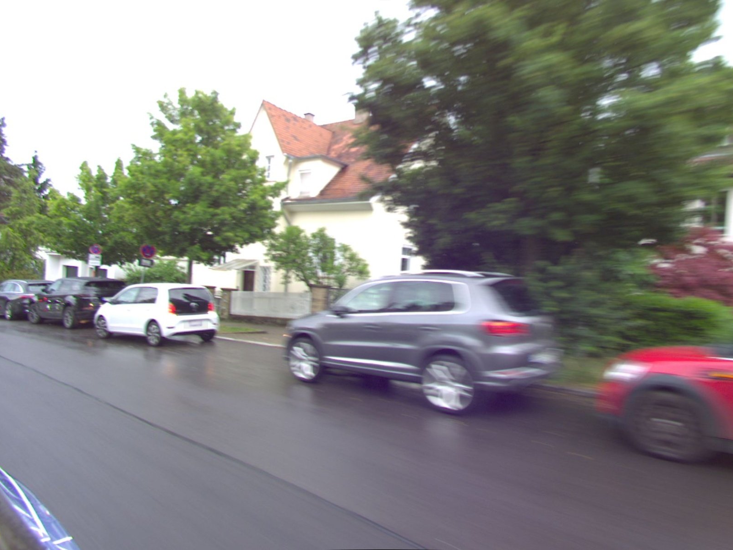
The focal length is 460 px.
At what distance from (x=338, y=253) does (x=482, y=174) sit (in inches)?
500

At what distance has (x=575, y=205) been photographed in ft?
22.4

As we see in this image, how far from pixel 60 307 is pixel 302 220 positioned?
9.82 meters

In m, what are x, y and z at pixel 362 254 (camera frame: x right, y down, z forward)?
(-0.16, -0.82, 19.08)

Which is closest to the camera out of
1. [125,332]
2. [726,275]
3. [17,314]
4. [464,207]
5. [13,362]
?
[464,207]

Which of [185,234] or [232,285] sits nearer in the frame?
[185,234]

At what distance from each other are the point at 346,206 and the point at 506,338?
14864 millimetres

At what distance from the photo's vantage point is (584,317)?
7093mm

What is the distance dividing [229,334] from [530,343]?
11.4 meters

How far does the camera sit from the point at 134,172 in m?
14.4

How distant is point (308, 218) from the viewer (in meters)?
21.1

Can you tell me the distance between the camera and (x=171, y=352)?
35.0 ft

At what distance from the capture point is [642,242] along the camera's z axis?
289 inches

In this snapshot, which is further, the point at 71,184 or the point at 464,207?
the point at 71,184

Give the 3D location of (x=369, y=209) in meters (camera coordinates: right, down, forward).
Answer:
(0.14, -2.61, 18.71)

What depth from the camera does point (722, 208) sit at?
23.9ft

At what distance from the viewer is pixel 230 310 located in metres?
20.4

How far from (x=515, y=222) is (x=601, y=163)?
145cm

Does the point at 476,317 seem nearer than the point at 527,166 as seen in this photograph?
Yes

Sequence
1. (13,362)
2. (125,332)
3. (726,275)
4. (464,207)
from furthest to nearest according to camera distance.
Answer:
(125,332) > (726,275) > (13,362) > (464,207)

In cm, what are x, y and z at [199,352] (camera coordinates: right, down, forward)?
(-400, 181, 1124)

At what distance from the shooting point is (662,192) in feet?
19.8

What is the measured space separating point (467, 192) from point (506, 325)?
3385 millimetres
